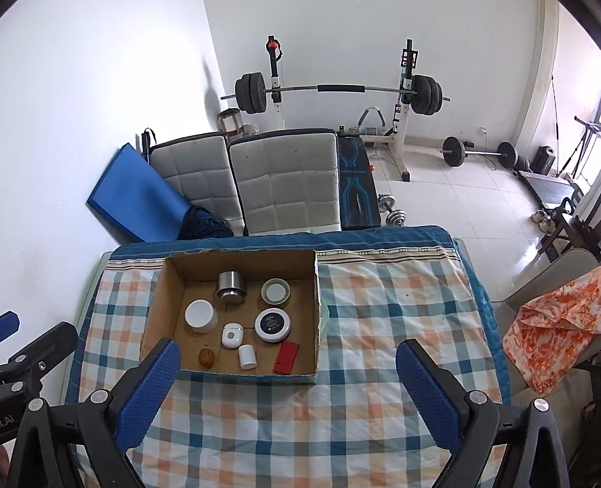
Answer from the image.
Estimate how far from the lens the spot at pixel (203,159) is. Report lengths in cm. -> Approximately 99.7 cm
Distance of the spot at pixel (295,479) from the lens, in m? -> Approximately 0.333 m
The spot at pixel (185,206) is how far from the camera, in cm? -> Approximately 110.4 cm
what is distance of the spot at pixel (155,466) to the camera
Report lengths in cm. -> Approximately 33.6 cm
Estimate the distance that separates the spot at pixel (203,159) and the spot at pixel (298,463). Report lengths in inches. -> Approximately 42.1 in
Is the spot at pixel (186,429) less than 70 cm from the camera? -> Yes
